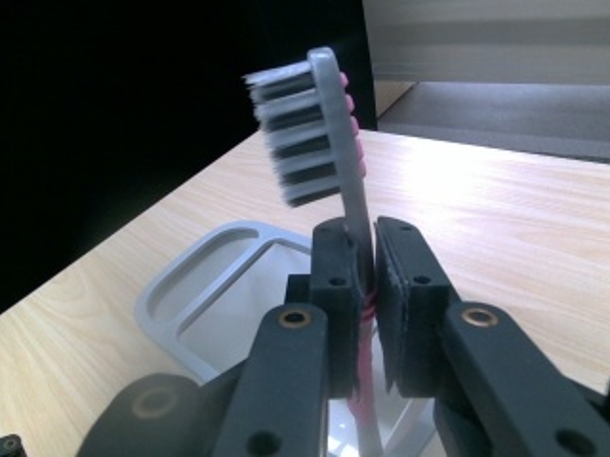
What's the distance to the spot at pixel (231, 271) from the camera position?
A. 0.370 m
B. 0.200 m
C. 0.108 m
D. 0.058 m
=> B
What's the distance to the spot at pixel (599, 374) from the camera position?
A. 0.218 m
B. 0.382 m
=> A
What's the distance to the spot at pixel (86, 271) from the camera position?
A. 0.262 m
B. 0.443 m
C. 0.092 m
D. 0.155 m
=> B
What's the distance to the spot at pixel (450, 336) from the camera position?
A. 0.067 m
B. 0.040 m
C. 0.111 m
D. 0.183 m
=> A
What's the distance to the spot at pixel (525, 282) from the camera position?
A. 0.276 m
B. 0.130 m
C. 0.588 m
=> A
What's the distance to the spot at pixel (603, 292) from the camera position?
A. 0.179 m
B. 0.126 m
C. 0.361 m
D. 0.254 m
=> D
